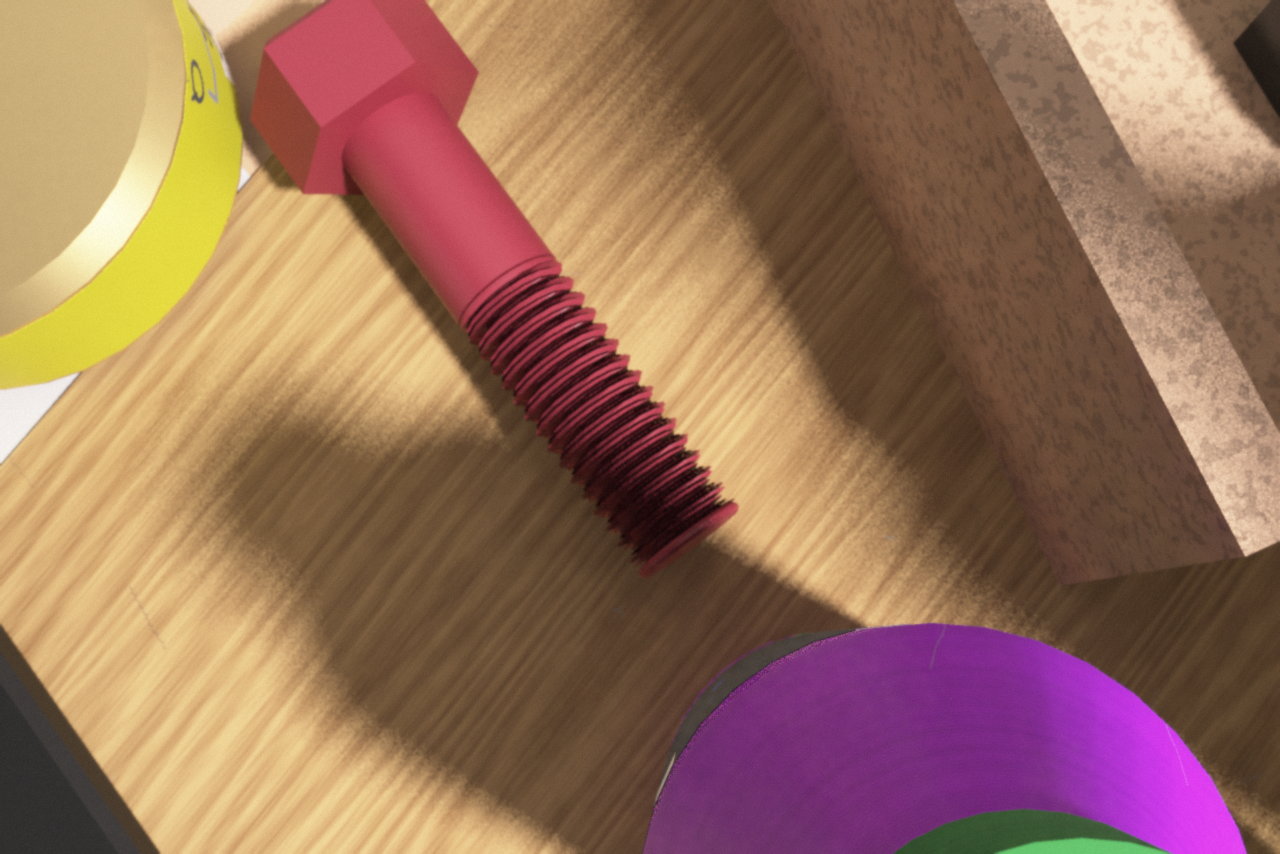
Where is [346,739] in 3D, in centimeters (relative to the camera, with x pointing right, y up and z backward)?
(-4.9, -5.2, -21.9)

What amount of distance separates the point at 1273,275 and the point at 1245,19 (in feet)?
0.152

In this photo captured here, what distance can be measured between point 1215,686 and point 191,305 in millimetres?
186

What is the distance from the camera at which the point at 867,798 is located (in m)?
0.096

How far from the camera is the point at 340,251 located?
0.233m

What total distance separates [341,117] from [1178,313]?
12.7 cm

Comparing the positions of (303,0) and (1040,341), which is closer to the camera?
(1040,341)

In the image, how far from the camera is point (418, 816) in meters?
0.216

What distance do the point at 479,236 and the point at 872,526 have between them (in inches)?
3.19

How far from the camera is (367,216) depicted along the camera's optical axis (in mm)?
234

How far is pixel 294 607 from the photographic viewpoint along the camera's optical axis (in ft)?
0.732

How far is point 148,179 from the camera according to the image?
202 mm

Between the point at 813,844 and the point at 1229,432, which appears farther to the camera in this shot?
the point at 1229,432

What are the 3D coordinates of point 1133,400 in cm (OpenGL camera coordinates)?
(5.9, 0.3, -15.5)

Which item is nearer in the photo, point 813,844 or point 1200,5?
point 813,844

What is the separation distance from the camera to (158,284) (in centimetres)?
21.9

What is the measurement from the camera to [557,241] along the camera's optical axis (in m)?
0.232

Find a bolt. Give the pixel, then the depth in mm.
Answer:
[479, 254], 205 mm
